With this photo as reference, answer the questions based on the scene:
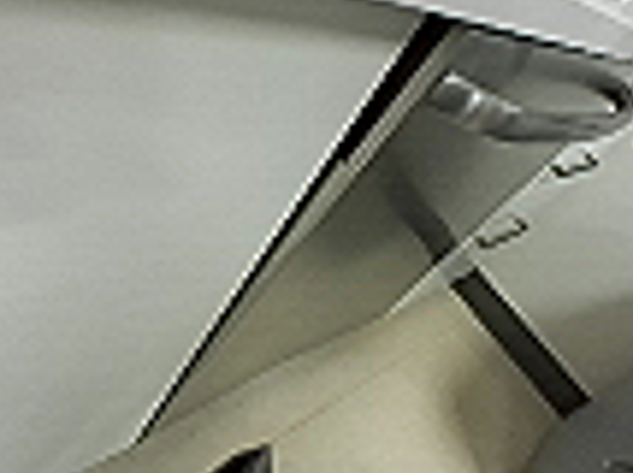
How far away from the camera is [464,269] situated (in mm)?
1471

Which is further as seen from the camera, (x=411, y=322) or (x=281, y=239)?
(x=411, y=322)

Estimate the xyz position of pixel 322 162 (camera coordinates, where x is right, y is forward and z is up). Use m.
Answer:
(0.005, 0.446, 0.061)

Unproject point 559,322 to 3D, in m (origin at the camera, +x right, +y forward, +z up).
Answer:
(0.685, 1.475, -0.242)

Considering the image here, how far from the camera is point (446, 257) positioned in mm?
1132

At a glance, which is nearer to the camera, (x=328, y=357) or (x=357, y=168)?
(x=357, y=168)

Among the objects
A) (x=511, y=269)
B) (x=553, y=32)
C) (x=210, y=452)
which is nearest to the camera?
(x=553, y=32)

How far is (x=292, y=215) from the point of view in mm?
501

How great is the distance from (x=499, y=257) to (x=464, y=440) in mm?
544

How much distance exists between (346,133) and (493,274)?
1265 millimetres

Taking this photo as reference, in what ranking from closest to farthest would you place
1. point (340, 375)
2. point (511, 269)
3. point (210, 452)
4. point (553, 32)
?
point (553, 32) → point (210, 452) → point (340, 375) → point (511, 269)

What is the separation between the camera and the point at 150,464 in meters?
0.902

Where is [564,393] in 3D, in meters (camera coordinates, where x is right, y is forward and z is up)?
(0.711, 1.490, -0.449)

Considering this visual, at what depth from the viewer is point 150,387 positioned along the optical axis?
680 mm

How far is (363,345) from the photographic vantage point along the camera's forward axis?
132.0 centimetres

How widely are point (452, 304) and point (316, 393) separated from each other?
0.632 metres

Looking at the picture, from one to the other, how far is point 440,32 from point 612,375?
136.9 centimetres

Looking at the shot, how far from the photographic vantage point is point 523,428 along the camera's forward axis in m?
1.403

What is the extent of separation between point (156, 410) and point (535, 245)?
44.12 inches

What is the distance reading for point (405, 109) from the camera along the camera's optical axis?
1.335ft

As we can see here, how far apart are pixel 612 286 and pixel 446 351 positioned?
46.7 cm

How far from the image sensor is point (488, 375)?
147.7cm
